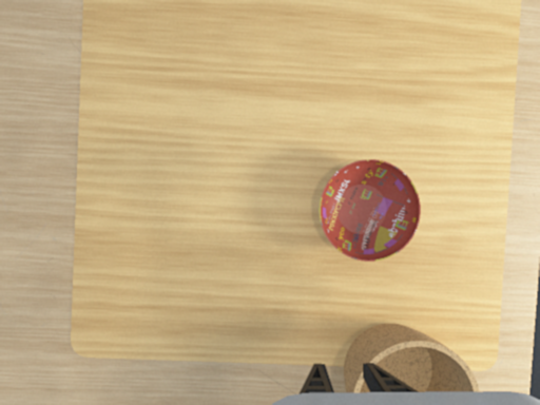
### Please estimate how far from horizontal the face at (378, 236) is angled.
40 deg.

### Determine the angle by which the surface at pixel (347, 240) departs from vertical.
46 deg.

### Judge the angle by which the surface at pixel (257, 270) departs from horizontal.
0 deg.

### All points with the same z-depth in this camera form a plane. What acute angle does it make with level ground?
2 deg.

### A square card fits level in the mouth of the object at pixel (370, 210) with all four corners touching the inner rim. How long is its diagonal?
8.4 centimeters.

